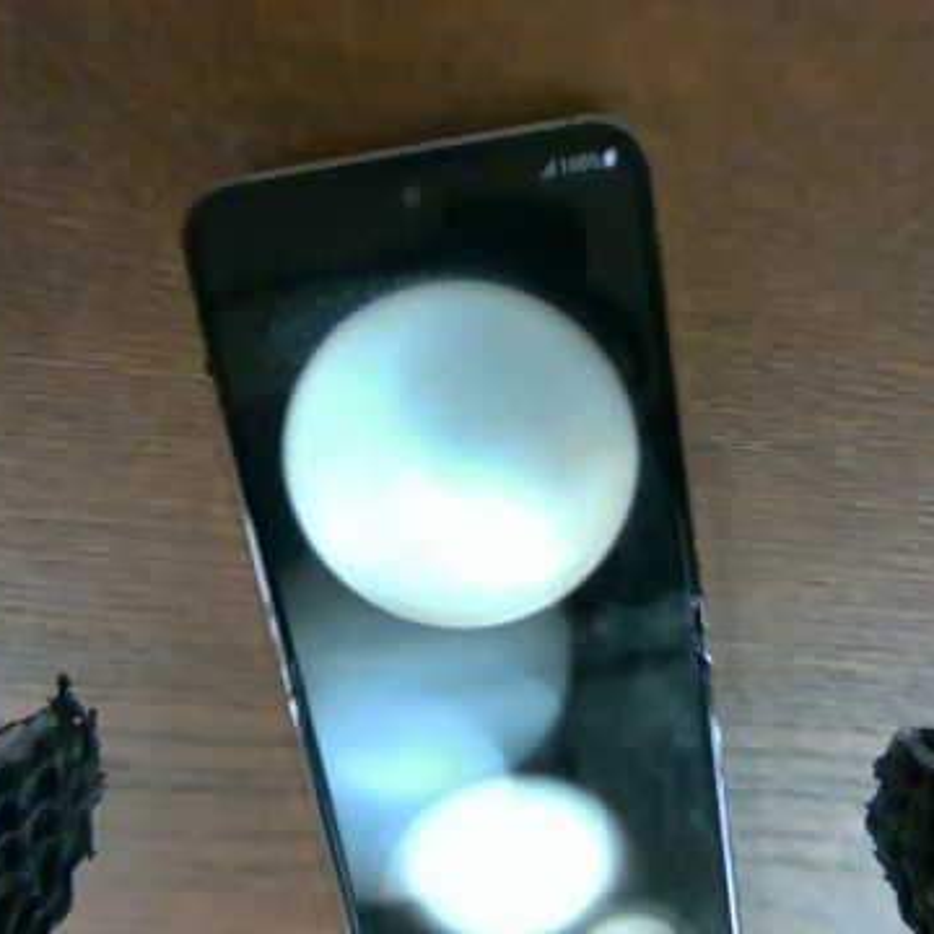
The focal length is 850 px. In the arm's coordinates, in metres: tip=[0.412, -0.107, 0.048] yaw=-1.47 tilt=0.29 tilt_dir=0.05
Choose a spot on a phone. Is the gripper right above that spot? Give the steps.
Phone: pixel (431, 294)
Where the gripper would land: (495, 609)
Offset right in the image ≈ -0.011 m
Offset up in the image ≈ 0.054 m
Image right, in the arm's axes = (cos(yaw), sin(yaw)) = (cos(-1.47), sin(-1.47)) = (0.101, -0.995)
Image up, in the arm's axes = (-sin(yaw), cos(yaw)) = (0.995, 0.101)
Move = offset right × image right + offset up × image up = -0.011 × (0.101, -0.995) + 0.054 × (0.995, 0.101) = (0.053, 0.016) m
Target = tip + move = (0.412, -0.107) + (0.053, 0.016) = (0.465, -0.091) m
Distance to move = √(0.053² + 0.016²) = 0.055 m
Lined up (within 0.02 m)? 0.055 ≥ 0.02, so no
